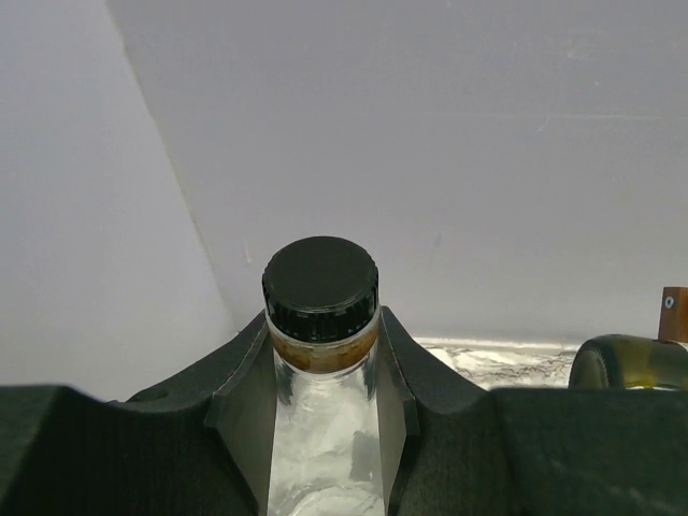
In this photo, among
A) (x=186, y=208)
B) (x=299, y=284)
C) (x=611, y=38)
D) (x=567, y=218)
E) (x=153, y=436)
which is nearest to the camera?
(x=153, y=436)

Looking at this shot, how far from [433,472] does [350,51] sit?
266 millimetres

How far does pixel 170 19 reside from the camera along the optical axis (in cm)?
26.2

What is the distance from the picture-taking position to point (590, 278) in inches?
14.68

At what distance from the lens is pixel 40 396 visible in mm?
36

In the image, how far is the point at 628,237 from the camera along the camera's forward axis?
1.106 ft

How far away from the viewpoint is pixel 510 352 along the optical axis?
43.0cm

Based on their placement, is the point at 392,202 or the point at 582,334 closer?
the point at 392,202

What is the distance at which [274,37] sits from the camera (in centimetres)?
26.5

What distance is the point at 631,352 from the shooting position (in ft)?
0.707

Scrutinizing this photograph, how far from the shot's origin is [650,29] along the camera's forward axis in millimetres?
239

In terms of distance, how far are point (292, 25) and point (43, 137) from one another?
15.4 cm

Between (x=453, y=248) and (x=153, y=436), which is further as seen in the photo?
(x=453, y=248)

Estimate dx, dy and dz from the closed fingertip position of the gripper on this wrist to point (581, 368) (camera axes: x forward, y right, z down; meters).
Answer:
(0.089, 0.140, 0.041)

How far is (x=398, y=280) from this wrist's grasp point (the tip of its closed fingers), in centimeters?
25.9

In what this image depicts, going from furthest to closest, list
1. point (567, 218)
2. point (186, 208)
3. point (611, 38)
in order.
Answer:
point (186, 208)
point (567, 218)
point (611, 38)

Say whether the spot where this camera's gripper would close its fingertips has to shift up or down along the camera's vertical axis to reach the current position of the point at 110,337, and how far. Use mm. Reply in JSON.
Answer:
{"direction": "down", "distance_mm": 28}

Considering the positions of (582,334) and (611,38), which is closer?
(611,38)

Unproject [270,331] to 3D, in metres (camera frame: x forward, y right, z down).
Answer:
(0.116, -0.021, 0.019)

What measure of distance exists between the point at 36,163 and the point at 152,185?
0.333 feet

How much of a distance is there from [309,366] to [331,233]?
0.267 metres

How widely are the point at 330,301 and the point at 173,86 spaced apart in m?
0.262

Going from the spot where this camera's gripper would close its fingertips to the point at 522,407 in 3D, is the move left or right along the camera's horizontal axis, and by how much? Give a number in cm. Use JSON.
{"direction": "right", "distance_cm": 2.1}

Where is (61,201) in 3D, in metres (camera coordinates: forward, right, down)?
(0.223, -0.153, -0.033)

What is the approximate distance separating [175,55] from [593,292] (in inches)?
15.47

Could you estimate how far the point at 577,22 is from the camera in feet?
0.790

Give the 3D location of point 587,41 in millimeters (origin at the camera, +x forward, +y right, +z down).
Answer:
(247, 142, -132)
